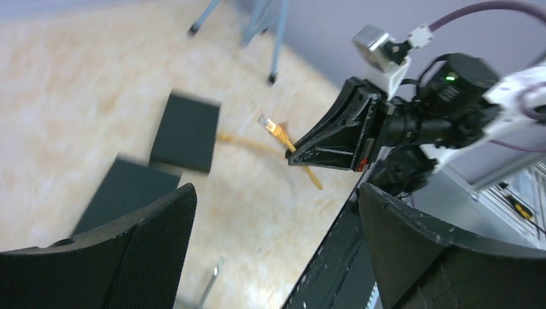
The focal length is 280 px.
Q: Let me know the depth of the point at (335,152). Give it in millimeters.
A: 341 mm
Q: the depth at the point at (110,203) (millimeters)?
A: 380 mm
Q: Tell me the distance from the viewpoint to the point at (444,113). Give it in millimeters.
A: 340 mm
